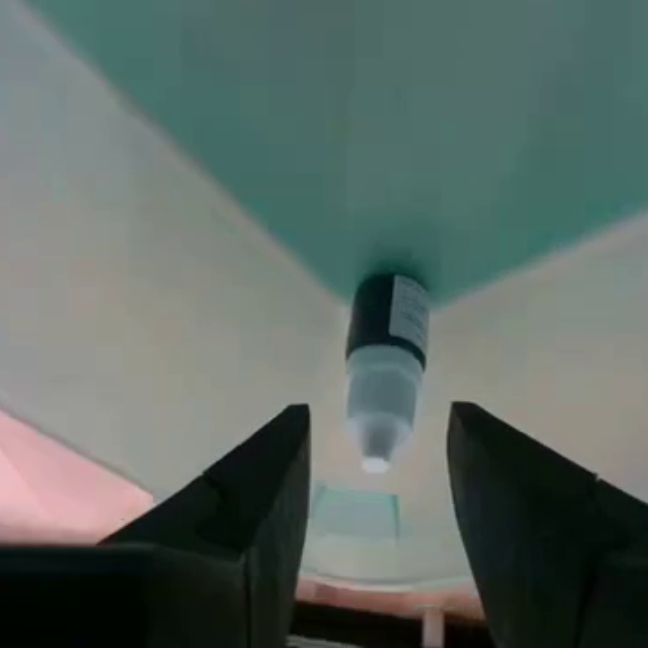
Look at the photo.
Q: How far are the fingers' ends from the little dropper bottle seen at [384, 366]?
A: About 0.8 inches
